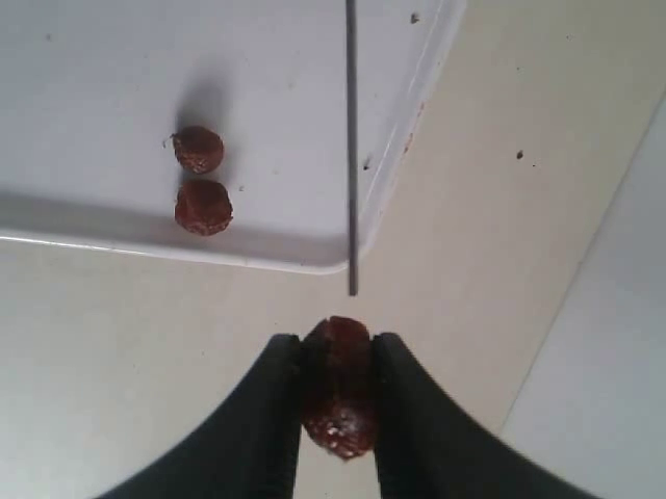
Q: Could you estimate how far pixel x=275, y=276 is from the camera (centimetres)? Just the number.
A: 30.8
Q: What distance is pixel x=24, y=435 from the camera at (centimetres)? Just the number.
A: 29.0
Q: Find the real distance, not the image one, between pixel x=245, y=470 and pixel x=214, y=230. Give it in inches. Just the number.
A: 7.7
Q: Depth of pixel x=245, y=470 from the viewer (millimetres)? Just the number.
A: 66
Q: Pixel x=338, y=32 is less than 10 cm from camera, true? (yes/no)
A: no
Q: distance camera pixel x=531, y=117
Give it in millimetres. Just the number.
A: 329
